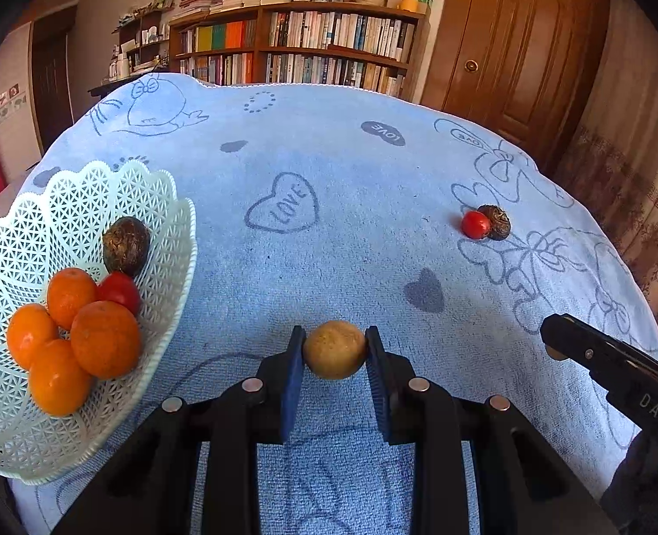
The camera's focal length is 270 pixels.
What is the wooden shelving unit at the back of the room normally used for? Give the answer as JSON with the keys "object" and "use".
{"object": "wooden shelving unit", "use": "storing and displaying books"}

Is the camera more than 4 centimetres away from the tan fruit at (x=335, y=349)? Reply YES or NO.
YES

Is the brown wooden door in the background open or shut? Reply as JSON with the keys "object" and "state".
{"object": "brown wooden door", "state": "shut"}

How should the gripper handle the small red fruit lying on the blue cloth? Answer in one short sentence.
Close the jaws slowly and squeeze only lightly so the soft fruit isn't crushed.

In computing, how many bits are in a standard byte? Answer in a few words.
Eight bits

